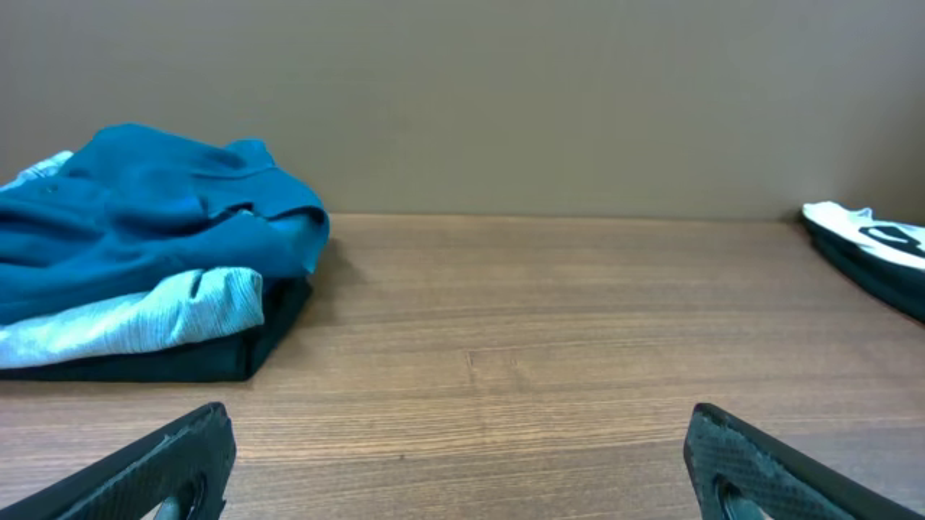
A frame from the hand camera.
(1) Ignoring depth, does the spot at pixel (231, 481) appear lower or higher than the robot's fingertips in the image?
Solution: lower
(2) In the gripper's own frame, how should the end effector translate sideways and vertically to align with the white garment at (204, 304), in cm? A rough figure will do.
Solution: left: 17 cm, then down: 9 cm
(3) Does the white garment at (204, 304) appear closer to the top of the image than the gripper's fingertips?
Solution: yes
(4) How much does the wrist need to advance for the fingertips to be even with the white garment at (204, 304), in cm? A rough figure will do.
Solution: 19 cm
